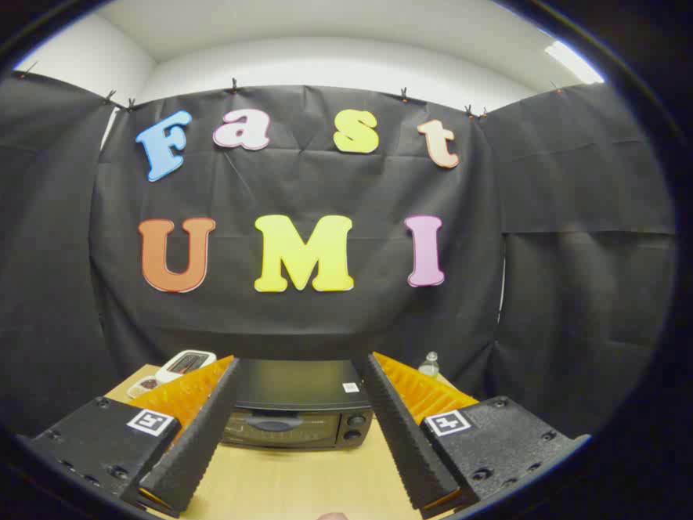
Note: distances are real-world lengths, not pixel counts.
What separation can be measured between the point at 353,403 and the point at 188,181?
1.008m

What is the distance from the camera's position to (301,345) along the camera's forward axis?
0.853 m

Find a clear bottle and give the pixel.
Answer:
(430, 363)

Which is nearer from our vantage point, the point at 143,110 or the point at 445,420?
the point at 445,420

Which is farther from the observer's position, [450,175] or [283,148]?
[450,175]

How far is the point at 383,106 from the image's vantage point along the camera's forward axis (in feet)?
3.486

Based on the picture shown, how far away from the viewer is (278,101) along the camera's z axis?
92.4 cm

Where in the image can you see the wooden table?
(299,483)

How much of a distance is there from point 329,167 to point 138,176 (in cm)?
82.6

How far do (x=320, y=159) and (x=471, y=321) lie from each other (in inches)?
41.17

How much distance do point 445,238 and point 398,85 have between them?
1.059 m

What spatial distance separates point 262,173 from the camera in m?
0.881

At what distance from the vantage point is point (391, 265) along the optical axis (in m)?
0.962

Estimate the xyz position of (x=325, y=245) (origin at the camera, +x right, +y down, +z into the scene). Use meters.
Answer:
(-0.076, -0.060, 0.915)

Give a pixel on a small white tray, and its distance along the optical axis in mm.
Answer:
(185, 363), 536 mm

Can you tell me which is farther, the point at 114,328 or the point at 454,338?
the point at 454,338

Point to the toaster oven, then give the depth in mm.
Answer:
(295,417), 375 mm

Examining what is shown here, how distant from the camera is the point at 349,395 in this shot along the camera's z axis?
461 millimetres

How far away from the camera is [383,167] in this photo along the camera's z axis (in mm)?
1014

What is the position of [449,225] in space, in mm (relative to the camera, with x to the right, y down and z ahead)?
(455, -166, 1025)

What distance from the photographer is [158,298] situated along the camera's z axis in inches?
28.74
